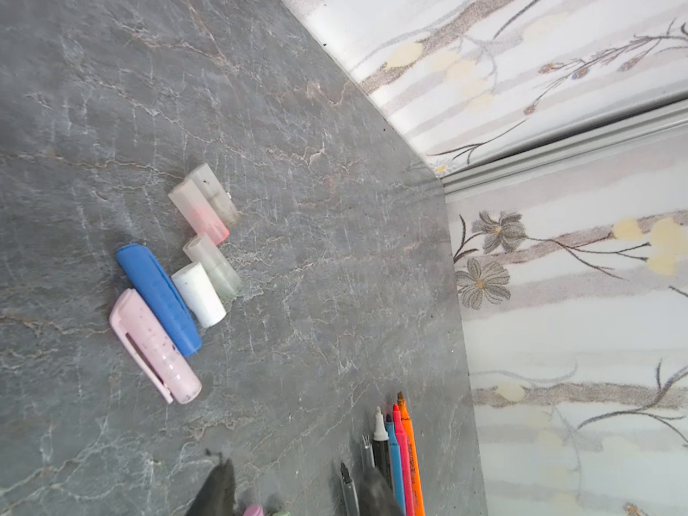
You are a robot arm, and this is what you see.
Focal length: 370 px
- What distance is point x=511, y=162 from the camera at (centimetres)?
- 78.0 centimetres
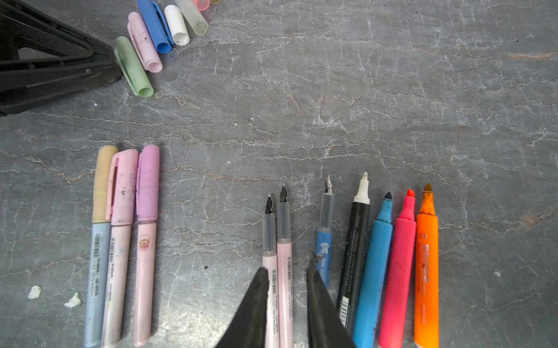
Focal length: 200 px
- What distance is point x=404, y=228 from the camera at (centimetres)?
- 16.1 centimetres
